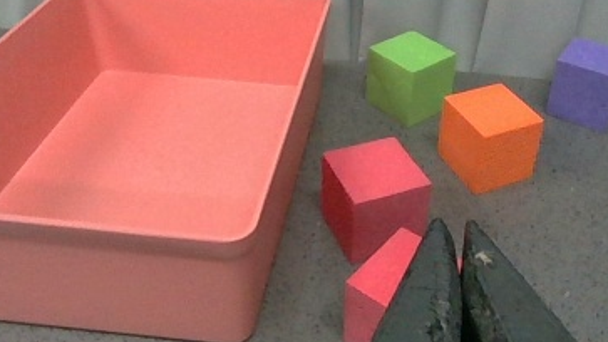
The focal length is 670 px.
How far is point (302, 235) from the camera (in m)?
0.50
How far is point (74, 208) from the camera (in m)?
0.51
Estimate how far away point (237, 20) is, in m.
0.65
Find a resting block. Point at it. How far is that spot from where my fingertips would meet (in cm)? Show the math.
Where the fingertips would meet: at (440, 263), depth: about 10.2 cm
Resting block: at (587, 91), depth: about 63.1 cm
Forward = object depth - fingertip depth = 63.1 - 10.2 = 52.9 cm
Right of the fingertips: about 18.5 cm
Down from the fingertips: about -5.0 cm
Total distance = sqrt(forward^2 + right^2 + down^2) = sqrt(52.9^2 + 18.5^2 + (-5.0)^2) = 56.3 cm
